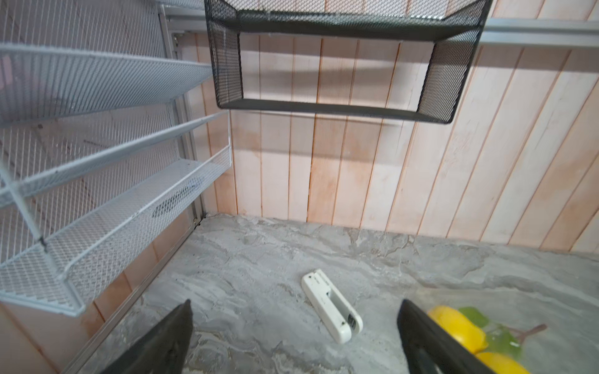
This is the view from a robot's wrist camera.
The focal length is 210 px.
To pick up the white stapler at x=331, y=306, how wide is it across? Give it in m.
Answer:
~0.044 m
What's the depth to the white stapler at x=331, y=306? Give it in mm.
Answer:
~299 mm
